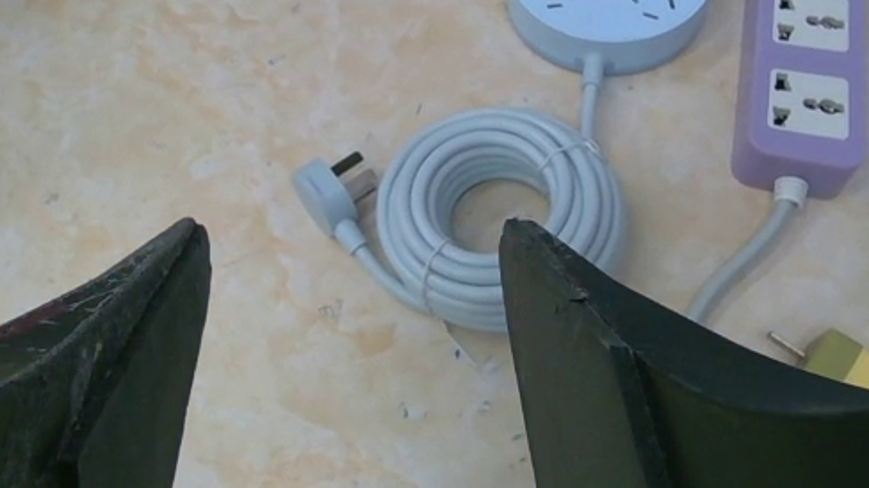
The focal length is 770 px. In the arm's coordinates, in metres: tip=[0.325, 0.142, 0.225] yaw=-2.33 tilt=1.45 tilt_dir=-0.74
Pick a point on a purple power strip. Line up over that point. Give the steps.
Purple power strip: at (802, 97)
Going straight down, the gripper lands at: (423, 454)
Offset right in the image ≈ 0.181 m
Offset up in the image ≈ 0.143 m
Image right, in the arm's axes = (cos(yaw), sin(yaw)) = (cos(-2.33), sin(-2.33)) = (-0.688, -0.725)
Image up, in the arm's axes = (-sin(yaw), cos(yaw)) = (0.725, -0.688)
Move = offset right × image right + offset up × image up = 0.181 × (-0.688, -0.725) + 0.143 × (0.725, -0.688) = (-0.021, -0.230) m
Goal = tip + move = (0.325, 0.142) + (-0.021, -0.230) = (0.304, -0.088) m
Distance to move = √((-0.021)² + (-0.230)²) = 0.231 m
Lined up already (within 0.02 m)? 0.231 ≥ 0.02, so no
